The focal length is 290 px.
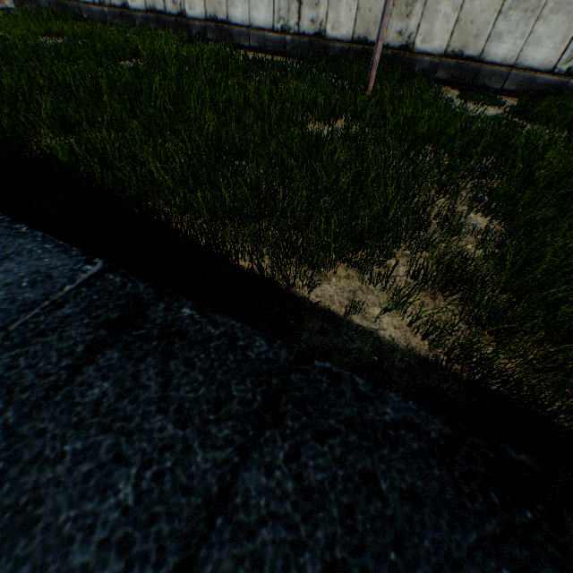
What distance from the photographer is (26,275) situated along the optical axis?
107 inches

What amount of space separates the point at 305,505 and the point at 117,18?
908 inches

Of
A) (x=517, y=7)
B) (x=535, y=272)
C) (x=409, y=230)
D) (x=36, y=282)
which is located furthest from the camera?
(x=517, y=7)

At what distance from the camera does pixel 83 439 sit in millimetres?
1823

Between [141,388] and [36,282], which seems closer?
[141,388]

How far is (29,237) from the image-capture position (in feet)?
10.0

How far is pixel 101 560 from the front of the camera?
1.46 meters

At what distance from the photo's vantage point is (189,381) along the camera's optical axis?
2.11 m

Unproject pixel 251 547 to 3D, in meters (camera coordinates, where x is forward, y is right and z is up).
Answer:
(1.53, -0.19, -1.39)

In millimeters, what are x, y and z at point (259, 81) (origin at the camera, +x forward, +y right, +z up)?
(8984, -856, 6415)

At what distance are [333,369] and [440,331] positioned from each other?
4.99ft

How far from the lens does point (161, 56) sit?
10672 millimetres

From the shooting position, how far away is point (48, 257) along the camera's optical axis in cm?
288

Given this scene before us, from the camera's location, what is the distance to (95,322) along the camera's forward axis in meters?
2.40

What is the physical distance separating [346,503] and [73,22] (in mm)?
22336

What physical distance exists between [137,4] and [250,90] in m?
13.0

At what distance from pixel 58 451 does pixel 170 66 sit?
12146mm

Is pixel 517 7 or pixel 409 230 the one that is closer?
pixel 409 230

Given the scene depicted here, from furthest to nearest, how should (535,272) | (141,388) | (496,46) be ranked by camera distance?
(496,46) → (535,272) → (141,388)

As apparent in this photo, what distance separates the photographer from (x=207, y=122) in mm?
6582

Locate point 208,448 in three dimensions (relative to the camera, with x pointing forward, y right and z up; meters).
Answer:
(1.83, -0.50, -1.04)

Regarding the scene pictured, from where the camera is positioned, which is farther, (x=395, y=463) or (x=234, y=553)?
(x=395, y=463)

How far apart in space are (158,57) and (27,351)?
12.8m
